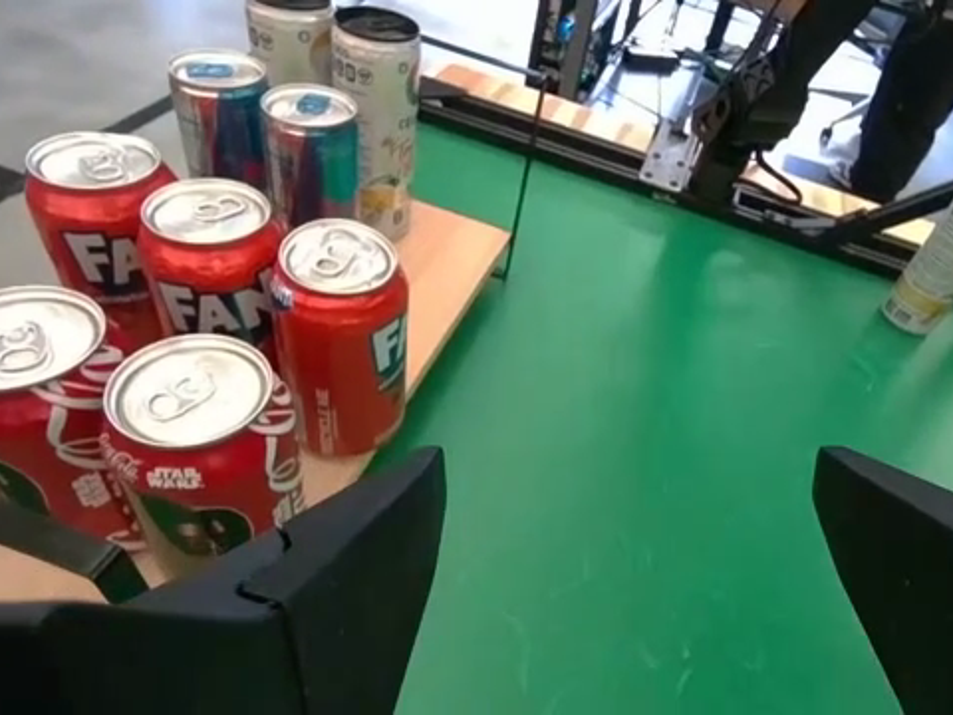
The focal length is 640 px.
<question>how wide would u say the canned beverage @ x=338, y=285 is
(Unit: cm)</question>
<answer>Edge to edge, the canned beverage @ x=338, y=285 spans 5.8 centimeters.</answer>
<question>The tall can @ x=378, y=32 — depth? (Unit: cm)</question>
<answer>In camera coordinates, the tall can @ x=378, y=32 has a depth of 41.8 centimeters.</answer>
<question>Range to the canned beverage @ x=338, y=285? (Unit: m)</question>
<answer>The canned beverage @ x=338, y=285 has a depth from the camera of 0.288 meters.</answer>
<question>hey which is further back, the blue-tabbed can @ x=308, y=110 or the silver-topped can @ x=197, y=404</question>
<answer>Of the blue-tabbed can @ x=308, y=110 and the silver-topped can @ x=197, y=404, the one sitting further away is the blue-tabbed can.</answer>
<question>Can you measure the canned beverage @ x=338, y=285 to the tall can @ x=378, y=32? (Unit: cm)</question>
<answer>Between the canned beverage @ x=338, y=285 and the tall can @ x=378, y=32, the distance is 22.4 centimeters.</answer>
